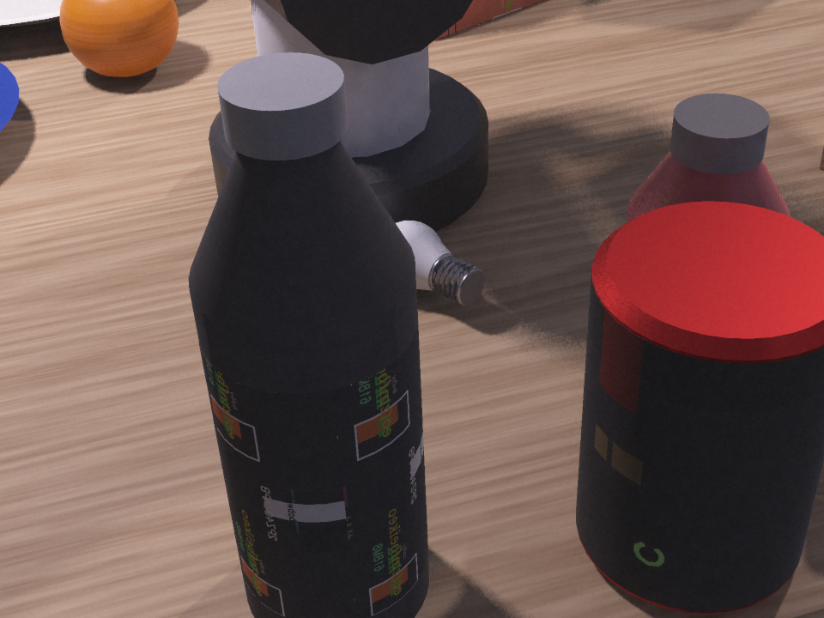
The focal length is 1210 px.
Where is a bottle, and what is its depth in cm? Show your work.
Position in the image: (312, 355)
Edges: (199, 342), (418, 331)
Size in the image = sqrt((418 - 199)**2 + (342 - 331)**2) = 219 px
True size ~ 5.8 cm
Distance from the camera = focal length * true size / size in the image = 1210 * 5.8 / 219 = 32.0 cm
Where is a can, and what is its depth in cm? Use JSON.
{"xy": [702, 404], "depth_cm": 32.3}
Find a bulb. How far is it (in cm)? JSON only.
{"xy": [441, 265], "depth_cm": 49.6}
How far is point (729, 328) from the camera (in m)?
0.32
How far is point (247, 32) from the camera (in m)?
0.73
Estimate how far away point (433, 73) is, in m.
0.60
